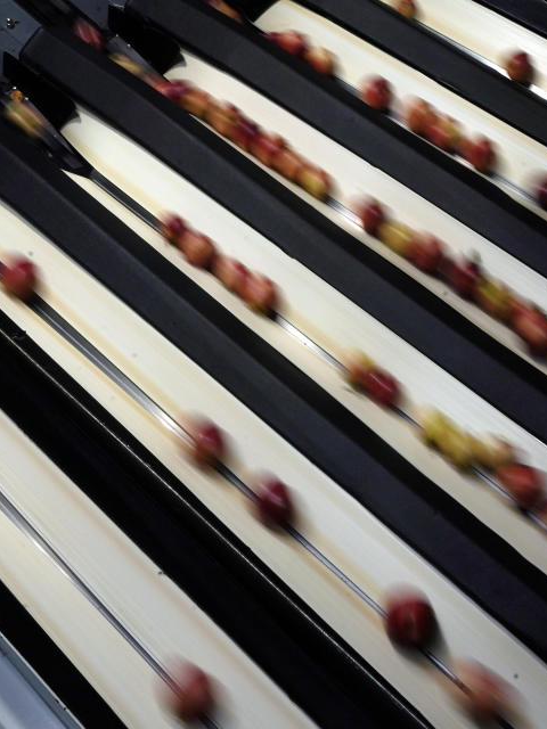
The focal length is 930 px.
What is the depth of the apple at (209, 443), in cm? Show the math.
Edge pixels: (206, 418), (206, 468)
Physical size ≈ 9.8 cm
Size in the image = 468 - 418 = 50 px
Distance from the camera = focal length × physical size / size in the image = 930 × 9.8 / 50 = 182.3 cm
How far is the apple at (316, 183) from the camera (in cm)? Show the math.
Edge pixels: (300, 169), (332, 194)
Physical size ≈ 9.7 cm
Size in the image = √((332 - 300)² + (194 - 169)²) = 41 px
Distance from the camera = focal length × physical size / size in the image = 930 × 9.7 / 41 = 220.0 cm
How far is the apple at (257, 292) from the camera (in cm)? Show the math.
Edge pixels: (242, 285), (279, 304)
Physical size ≈ 9.1 cm
Size in the image = √((279 - 242)² + (304 - 285)²) = 42 px
Distance from the camera = focal length × physical size / size in the image = 930 × 9.1 / 42 = 201.5 cm
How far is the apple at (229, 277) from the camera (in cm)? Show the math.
Edge pixels: (214, 266), (246, 282)
Physical size ≈ 7.8 cm
Size in the image = √((246 - 214)² + (282 - 266)²) = 36 px
Distance from the camera = focal length × physical size / size in the image = 930 × 7.8 / 36 = 201.5 cm
